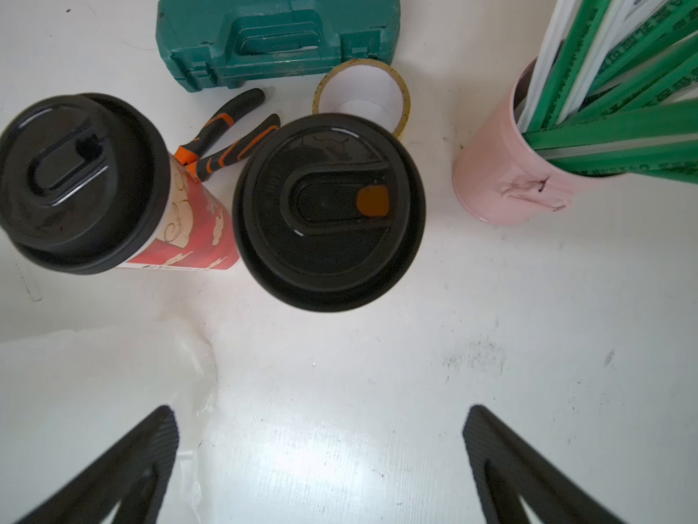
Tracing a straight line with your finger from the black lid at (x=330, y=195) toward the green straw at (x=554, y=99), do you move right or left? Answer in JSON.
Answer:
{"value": "right"}
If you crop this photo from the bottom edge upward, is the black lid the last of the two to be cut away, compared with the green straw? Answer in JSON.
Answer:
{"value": "no"}
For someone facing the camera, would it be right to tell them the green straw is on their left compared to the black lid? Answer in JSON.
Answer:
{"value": "yes"}
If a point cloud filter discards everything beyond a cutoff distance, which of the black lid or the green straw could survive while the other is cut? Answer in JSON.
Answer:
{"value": "the black lid"}
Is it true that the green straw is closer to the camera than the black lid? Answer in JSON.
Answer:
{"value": "no"}
